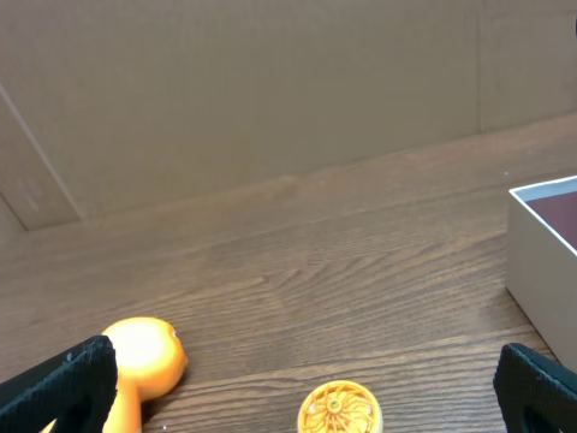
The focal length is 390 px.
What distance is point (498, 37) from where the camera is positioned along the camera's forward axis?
50.8 centimetres

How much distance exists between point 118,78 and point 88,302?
0.30 m

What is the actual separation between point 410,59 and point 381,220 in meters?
0.24

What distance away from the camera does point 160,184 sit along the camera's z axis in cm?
63.4

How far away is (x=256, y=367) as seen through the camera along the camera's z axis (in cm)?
30.9

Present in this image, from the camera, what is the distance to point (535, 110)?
21.81 inches

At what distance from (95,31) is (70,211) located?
29.7cm

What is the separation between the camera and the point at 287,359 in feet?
1.01

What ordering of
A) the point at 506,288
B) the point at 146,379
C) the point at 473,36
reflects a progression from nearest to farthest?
the point at 146,379 → the point at 506,288 → the point at 473,36

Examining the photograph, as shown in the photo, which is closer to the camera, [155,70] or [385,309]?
[385,309]

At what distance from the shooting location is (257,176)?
0.62 m

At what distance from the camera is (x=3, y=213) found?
2.201 ft

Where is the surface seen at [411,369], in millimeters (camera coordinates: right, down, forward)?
(87, 108, 270)

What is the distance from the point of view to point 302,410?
0.788 feet

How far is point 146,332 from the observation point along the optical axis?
11.62 inches

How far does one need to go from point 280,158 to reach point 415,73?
22.8 cm

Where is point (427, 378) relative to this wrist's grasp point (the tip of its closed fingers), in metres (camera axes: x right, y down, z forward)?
(0.091, 0.077, 0.167)

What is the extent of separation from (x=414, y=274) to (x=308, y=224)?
0.521 feet

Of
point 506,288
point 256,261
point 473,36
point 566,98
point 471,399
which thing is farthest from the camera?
point 566,98

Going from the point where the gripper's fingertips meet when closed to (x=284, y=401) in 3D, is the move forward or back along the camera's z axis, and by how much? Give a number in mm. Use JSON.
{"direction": "forward", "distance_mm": 182}

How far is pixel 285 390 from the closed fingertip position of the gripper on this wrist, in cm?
21.0

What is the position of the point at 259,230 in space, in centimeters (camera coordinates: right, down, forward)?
(-3.6, 1.7, 49.3)

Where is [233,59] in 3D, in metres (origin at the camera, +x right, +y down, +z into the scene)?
(-0.073, -0.213, 0.533)

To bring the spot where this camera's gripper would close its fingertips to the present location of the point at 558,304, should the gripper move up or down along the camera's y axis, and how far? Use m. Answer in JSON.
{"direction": "down", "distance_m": 0.021}

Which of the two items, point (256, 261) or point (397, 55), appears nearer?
point (256, 261)

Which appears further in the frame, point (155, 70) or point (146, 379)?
point (155, 70)

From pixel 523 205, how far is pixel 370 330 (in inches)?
5.78
